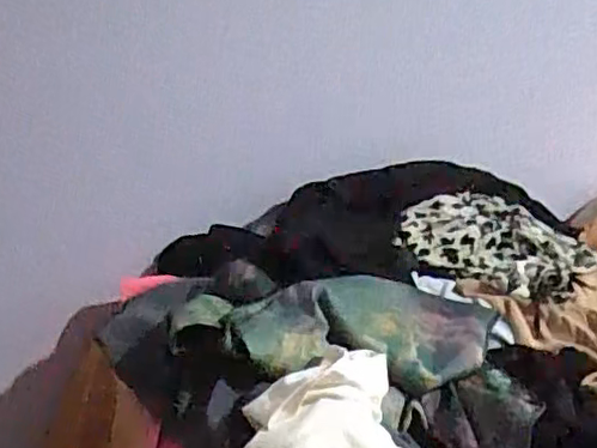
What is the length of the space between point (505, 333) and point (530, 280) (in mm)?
115

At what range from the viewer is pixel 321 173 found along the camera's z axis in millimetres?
1172

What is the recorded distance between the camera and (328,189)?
3.693ft

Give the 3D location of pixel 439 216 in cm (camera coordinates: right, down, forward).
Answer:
(20.9, -1.2, 110.5)

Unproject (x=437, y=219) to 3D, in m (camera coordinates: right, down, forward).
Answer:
(0.204, -0.006, 1.097)

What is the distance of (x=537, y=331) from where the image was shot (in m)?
0.883

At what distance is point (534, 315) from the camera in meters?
0.901

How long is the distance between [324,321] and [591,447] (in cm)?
27.9

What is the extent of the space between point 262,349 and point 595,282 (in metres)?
0.497

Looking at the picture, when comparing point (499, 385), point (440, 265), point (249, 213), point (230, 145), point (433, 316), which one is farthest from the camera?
point (249, 213)

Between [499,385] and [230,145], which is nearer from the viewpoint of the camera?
[499,385]

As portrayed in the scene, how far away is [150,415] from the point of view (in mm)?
848

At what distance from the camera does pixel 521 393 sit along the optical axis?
730 millimetres

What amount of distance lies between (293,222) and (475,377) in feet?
1.400

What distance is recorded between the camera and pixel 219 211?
1263 mm

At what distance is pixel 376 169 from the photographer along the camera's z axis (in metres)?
1.176

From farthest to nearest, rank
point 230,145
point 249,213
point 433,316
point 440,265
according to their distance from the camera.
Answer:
point 249,213 > point 230,145 > point 440,265 > point 433,316

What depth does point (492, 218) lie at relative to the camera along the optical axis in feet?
3.486

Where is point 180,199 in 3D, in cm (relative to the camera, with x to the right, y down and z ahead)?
(-20.0, -4.1, 125.1)

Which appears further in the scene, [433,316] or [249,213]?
[249,213]

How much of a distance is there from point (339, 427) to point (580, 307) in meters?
0.428

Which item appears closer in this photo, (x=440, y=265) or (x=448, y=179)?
(x=440, y=265)

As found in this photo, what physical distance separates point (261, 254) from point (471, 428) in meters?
0.463
